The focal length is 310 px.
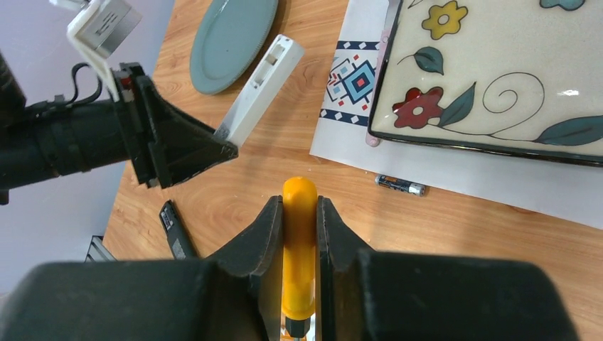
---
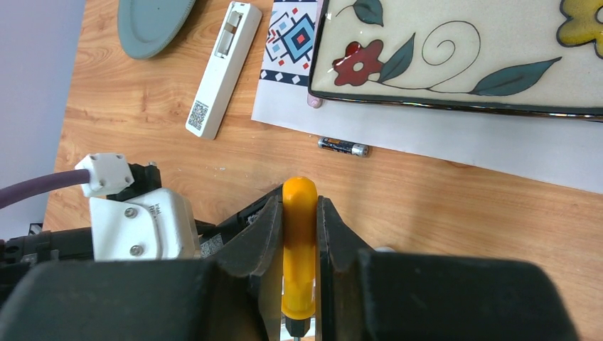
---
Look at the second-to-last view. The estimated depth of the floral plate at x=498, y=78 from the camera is 21.8 centimeters.
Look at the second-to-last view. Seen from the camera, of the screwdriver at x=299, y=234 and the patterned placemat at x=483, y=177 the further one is the patterned placemat.
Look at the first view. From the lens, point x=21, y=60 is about 59.6 centimeters away.
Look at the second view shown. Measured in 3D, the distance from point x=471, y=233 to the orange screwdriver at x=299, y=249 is 12.4 centimeters.
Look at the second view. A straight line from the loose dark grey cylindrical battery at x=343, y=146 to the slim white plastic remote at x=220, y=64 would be 17.0 centimeters long.
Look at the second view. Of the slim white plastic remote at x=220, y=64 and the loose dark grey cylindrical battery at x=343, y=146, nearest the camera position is the loose dark grey cylindrical battery.
